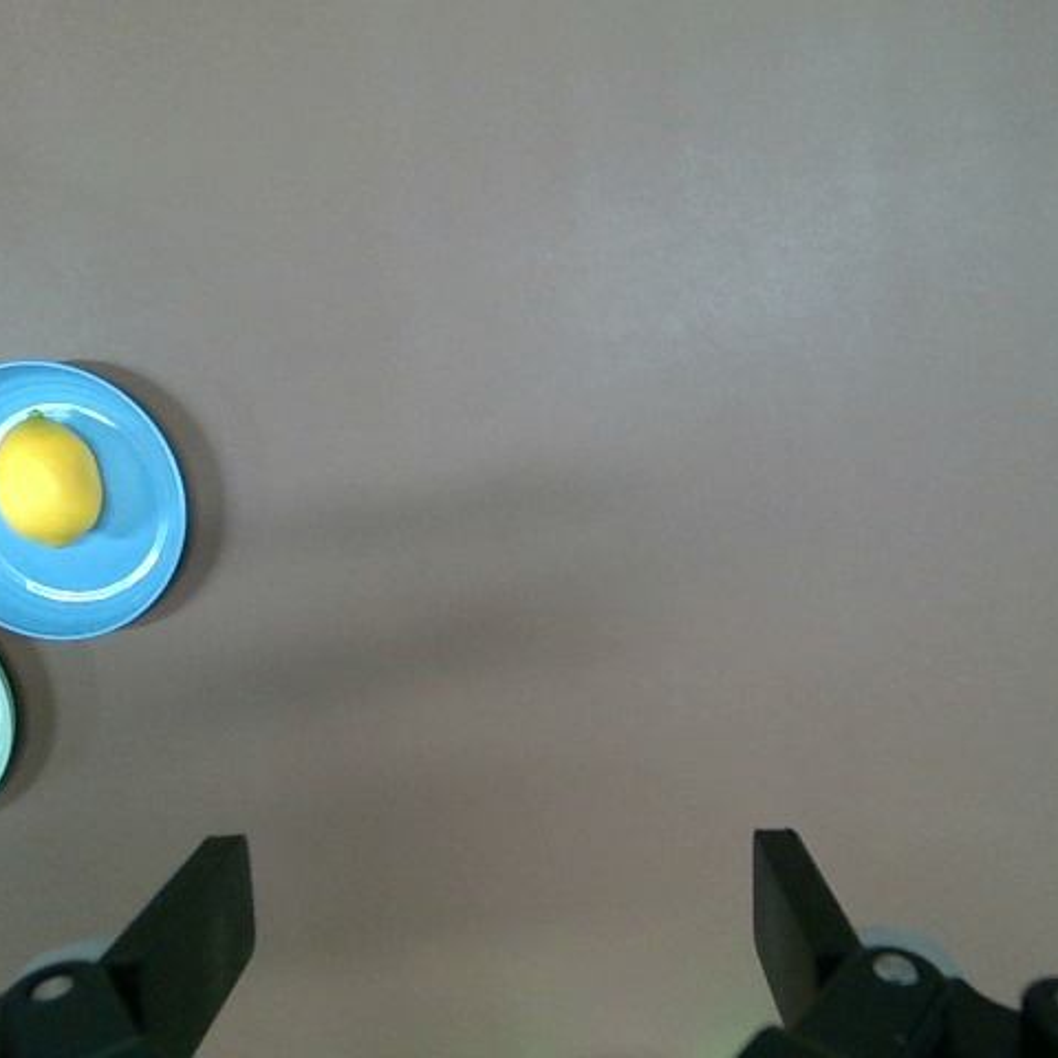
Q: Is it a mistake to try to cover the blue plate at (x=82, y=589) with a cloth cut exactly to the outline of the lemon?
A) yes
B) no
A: A)
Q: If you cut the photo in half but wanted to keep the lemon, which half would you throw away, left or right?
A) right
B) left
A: A)
